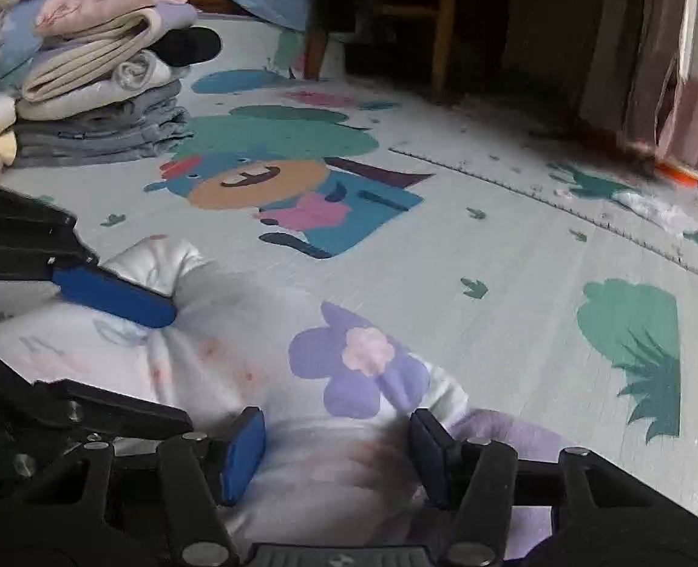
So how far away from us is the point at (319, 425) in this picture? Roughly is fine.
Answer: 137 mm
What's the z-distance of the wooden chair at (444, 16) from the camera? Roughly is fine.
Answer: 892 mm
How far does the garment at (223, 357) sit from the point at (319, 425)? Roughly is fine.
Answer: 45 mm
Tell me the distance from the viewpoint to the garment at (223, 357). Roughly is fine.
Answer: 157 mm
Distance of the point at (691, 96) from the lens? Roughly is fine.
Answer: 565 mm
